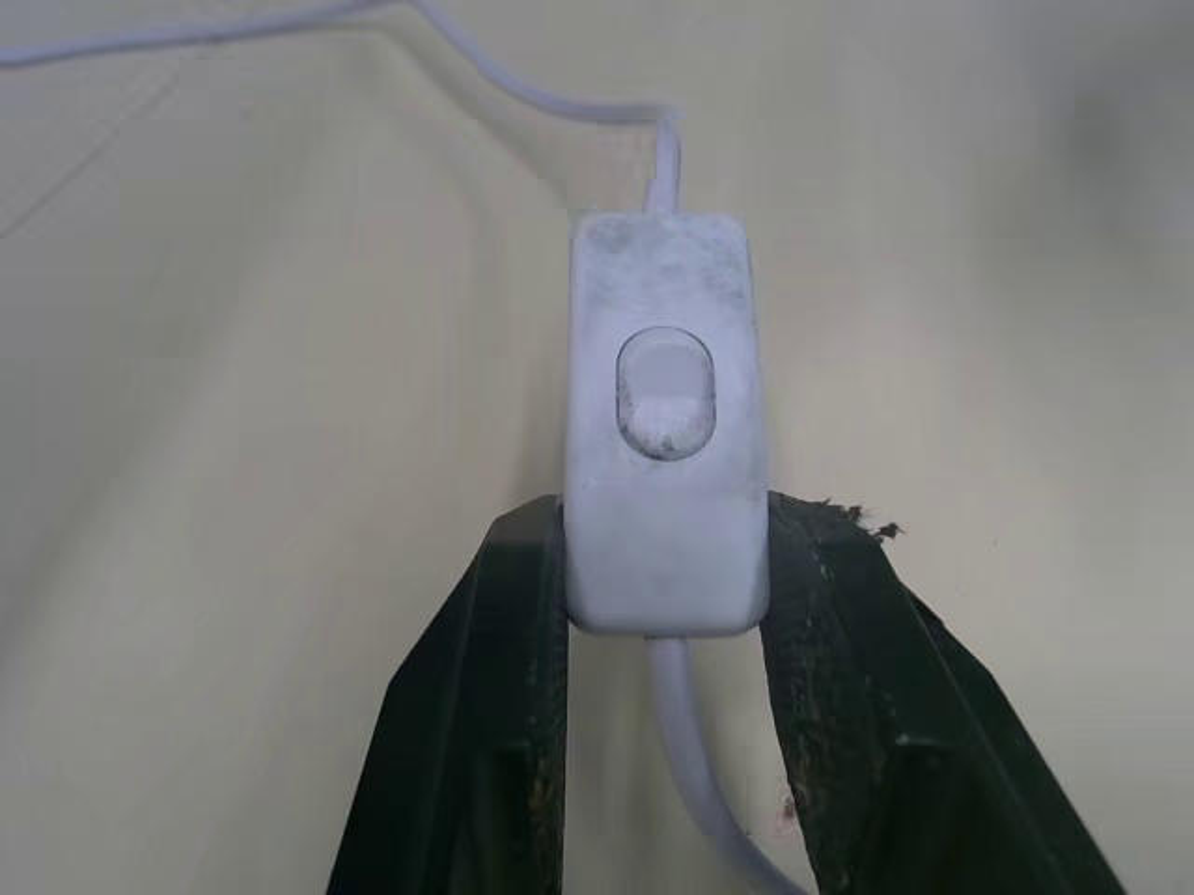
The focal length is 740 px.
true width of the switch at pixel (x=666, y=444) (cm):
1.1
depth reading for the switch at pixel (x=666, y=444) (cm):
8.2
